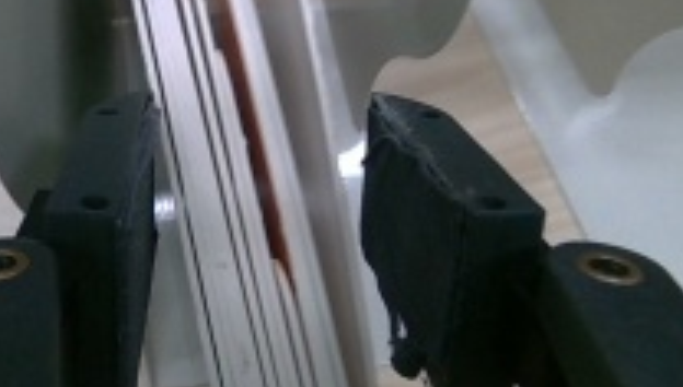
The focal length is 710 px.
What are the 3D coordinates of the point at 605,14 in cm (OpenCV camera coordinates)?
(8.0, -5.6, 23.5)

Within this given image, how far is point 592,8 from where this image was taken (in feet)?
0.784

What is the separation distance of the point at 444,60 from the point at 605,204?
7.3cm

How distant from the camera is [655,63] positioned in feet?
0.933

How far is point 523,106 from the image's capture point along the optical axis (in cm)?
26.8

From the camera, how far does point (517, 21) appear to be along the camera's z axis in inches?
11.23

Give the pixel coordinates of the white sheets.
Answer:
(231, 218)

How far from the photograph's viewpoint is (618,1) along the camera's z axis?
8.96 inches

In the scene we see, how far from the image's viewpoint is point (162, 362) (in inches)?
8.23

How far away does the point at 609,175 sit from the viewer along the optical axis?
260mm

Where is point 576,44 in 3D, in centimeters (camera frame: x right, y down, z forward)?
(7.7, -5.0, 25.2)

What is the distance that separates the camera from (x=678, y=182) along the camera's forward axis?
0.862 feet
